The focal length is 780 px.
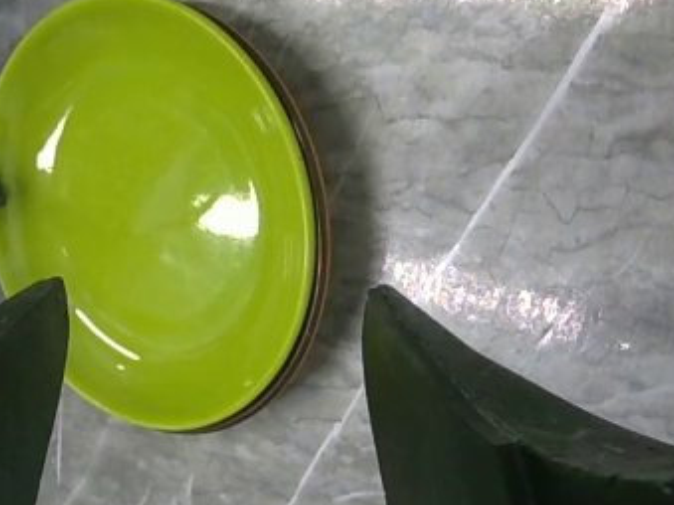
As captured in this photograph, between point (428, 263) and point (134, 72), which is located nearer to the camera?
point (428, 263)

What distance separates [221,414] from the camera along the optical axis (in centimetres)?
25.3

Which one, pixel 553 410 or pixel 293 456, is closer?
pixel 553 410

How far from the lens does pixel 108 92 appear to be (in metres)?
0.273

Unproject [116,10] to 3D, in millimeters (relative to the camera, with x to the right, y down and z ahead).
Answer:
(-73, -80, 247)

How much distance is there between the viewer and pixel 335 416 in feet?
0.854

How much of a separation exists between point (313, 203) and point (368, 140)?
27mm

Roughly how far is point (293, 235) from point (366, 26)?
65mm

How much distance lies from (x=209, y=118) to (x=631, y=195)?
128mm

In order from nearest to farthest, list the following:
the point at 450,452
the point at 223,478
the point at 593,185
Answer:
1. the point at 450,452
2. the point at 593,185
3. the point at 223,478

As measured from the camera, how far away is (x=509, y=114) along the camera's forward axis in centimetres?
21.3

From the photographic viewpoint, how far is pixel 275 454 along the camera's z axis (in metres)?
0.277

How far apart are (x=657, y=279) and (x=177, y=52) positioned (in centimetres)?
15.5

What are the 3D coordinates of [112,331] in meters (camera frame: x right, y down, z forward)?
(-0.085, 0.030, 0.291)

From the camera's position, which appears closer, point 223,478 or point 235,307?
point 235,307

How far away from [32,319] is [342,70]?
0.141m

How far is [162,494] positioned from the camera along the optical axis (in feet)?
1.023

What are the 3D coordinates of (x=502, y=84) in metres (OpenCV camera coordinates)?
(0.043, -0.045, 0.212)

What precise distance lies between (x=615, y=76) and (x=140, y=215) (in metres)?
0.163

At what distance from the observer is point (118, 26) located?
25.3 cm

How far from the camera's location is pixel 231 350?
0.261m

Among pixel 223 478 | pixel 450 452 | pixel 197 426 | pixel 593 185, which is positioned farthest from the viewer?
pixel 223 478

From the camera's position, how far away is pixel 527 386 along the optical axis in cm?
9.9
